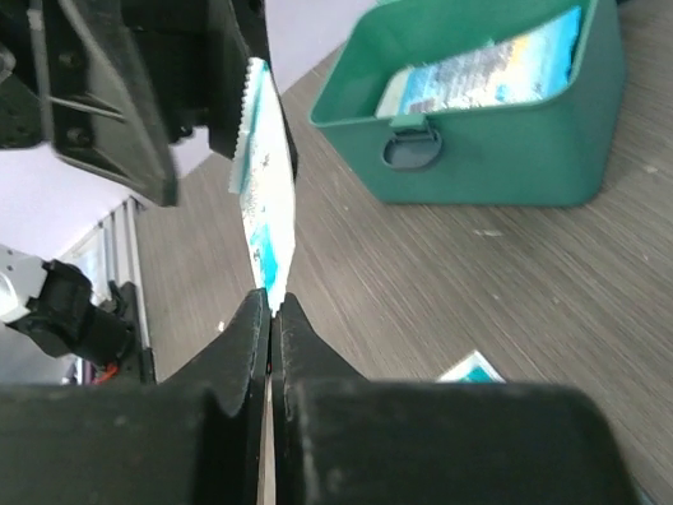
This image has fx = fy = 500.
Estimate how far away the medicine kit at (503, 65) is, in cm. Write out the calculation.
Real span ≈ 23.6 cm
Endpoints: (336, 62), (624, 68)
Apparent span = √((624 - 336)² + (68 - 62)²) = 288 px
Distance from the camera = focal length · real span / apparent span = 500 · 23.6 / 288 = 41.0 cm
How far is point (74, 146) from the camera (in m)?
0.21
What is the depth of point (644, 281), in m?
0.33
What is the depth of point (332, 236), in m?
0.53
